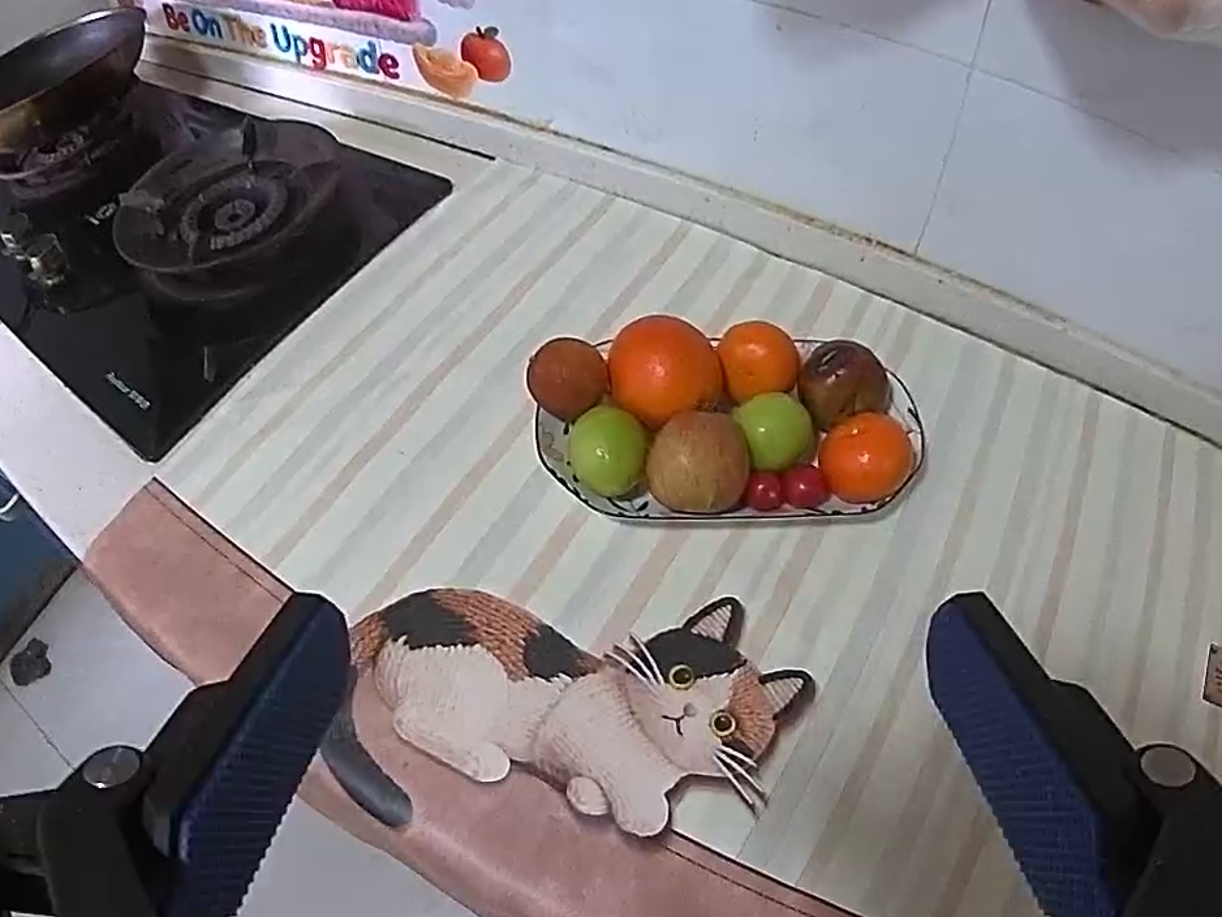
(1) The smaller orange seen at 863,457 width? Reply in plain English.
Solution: Close to 6.5 cm.
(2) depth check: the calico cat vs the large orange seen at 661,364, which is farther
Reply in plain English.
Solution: The large orange, I'd say.
